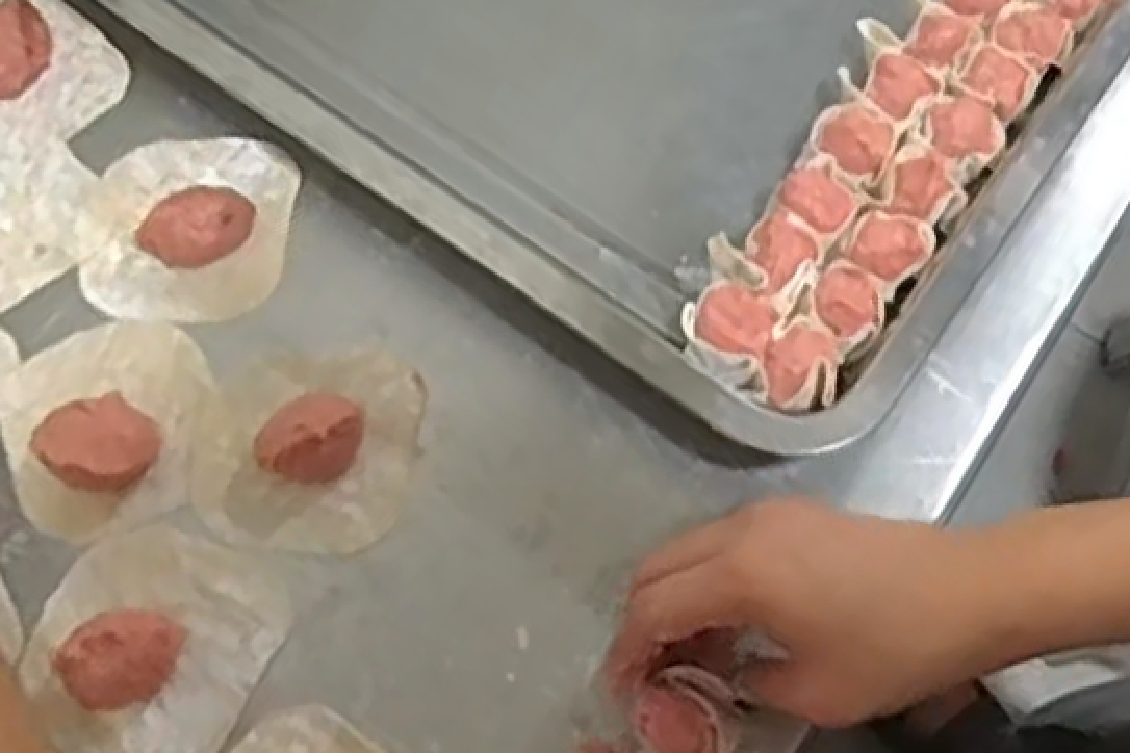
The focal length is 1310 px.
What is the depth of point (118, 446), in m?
0.47
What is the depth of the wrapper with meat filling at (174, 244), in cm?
51.7
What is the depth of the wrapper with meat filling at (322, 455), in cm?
48.1
